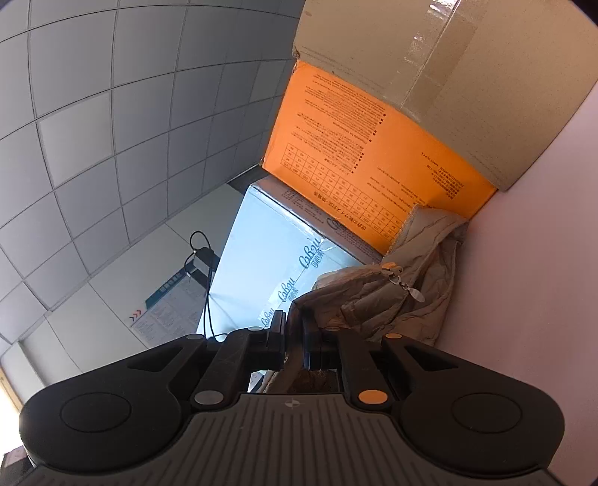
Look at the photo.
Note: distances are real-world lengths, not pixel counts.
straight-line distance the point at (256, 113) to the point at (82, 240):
2.61 m
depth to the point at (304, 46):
0.25 m
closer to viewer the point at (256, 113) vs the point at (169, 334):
the point at (169, 334)
